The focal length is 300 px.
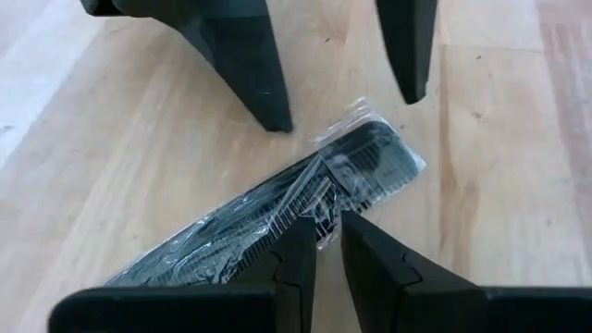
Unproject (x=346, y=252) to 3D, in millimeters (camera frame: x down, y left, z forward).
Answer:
(26, -16, 97)

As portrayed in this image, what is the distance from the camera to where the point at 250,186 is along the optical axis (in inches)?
5.35

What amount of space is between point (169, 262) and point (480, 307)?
11.7cm

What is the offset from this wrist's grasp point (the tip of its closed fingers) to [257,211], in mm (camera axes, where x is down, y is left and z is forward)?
(-1, 28, 21)

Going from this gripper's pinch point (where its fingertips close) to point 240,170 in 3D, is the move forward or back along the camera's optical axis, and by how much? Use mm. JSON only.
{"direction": "forward", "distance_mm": 28}

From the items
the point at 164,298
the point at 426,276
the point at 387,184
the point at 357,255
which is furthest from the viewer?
the point at 387,184

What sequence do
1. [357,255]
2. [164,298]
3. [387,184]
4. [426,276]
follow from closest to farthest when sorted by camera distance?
[164,298] < [426,276] < [357,255] < [387,184]

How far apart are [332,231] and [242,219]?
0.126 ft

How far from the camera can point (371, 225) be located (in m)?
0.092

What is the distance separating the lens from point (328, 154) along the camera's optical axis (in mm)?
138

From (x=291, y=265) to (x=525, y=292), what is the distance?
0.043m

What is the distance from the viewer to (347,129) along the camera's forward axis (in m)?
0.143

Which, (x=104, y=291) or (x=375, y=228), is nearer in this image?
(x=104, y=291)

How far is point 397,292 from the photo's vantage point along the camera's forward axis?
5.9cm

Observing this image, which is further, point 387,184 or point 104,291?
point 387,184

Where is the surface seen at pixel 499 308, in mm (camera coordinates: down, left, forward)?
(16, -24, 35)

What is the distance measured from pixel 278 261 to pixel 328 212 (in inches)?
2.41

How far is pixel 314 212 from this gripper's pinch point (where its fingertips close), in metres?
0.019

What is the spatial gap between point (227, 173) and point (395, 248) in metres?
0.086

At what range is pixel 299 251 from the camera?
74 millimetres

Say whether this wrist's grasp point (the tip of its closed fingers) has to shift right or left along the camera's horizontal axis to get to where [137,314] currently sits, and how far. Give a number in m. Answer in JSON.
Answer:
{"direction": "left", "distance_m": 0.030}

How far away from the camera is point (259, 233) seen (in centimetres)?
12.6

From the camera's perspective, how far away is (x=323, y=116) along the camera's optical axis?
0.145 m

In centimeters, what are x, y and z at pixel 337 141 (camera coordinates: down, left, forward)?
(-1.4, -1.8, 14.0)

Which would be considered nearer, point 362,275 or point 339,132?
point 362,275

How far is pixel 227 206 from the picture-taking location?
5.18 inches
